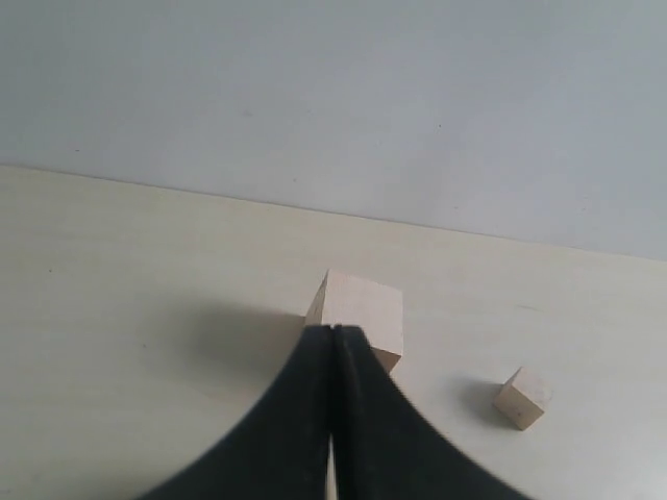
[request] The surface at (594, 359) is how far from the camera?
[reply] 664 mm
[request] Looking at this photo, what's the depth of the surface at (32, 145)?
[reply] 563 mm
[request] Distance, the surface at (533, 74) to the surface at (426, 416)?
[reply] 403 mm
[request] Guess how far the surface at (426, 416) is from the lens.
[reply] 515 mm
[request] How far does the camera sit from the surface at (108, 331)?
[reply] 467 mm
[request] Estimate, in the real 3D scene, the distance from the surface at (594, 359) to the surface at (321, 42).
[reply] 518 mm
[request] How much distance separates the camera from the surface at (533, 74)?
[reply] 604 mm
